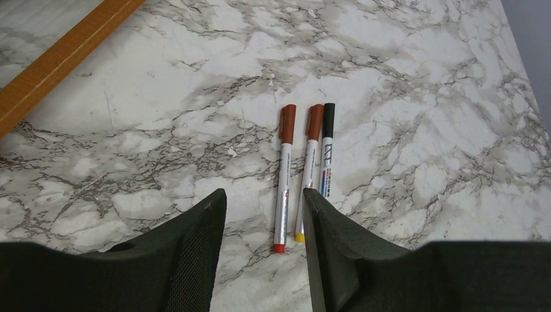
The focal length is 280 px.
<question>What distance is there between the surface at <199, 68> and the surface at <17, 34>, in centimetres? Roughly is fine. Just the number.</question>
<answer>13</answer>
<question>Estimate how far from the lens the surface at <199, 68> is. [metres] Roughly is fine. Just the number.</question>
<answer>0.26</answer>
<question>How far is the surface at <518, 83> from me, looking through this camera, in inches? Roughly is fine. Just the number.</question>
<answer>21</answer>
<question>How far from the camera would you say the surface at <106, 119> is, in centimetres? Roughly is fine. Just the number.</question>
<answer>21</answer>
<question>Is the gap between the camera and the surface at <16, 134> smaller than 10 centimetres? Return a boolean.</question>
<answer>False</answer>
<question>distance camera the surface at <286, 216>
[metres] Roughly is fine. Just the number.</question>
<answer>0.25</answer>
